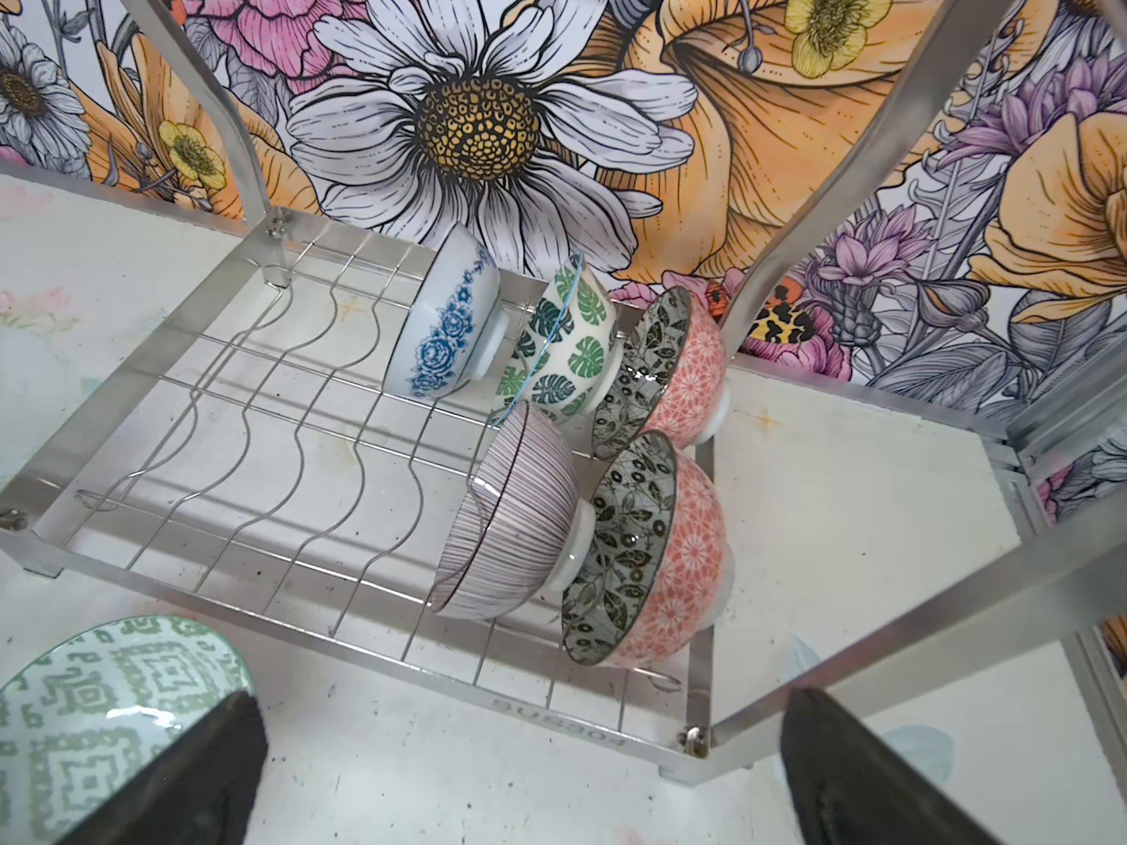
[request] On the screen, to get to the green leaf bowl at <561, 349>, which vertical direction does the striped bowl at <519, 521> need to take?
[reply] Up.
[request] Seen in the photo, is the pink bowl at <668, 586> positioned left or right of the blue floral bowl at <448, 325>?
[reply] Right.
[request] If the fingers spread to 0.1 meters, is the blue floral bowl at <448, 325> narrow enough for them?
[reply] Yes.
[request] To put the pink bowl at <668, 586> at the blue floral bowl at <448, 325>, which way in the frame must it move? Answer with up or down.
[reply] Up.
